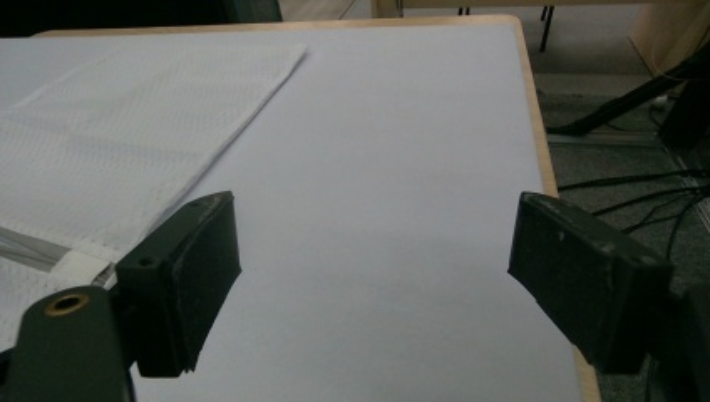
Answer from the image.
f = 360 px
> Which is closer to where the photo was taken from, the point at (541, 151) or the point at (653, 268)?
the point at (653, 268)
> Is the gap between the camera and the point at (143, 309) smaller than 37 mm?
nope
> Range to the point at (245, 223)? Answer in mm. A rough figure will do.
roughly 225 mm
> how far the point at (401, 376) from the point at (143, 309)
Answer in mm. A rough figure will do.
roughly 113 mm
> camera to the point at (131, 221) distance pls
Answer in mm. A rough figure will do.
roughly 239 mm
